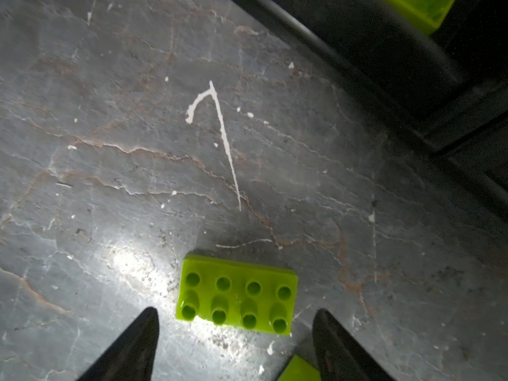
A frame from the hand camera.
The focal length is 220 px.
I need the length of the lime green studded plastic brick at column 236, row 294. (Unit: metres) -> 0.062
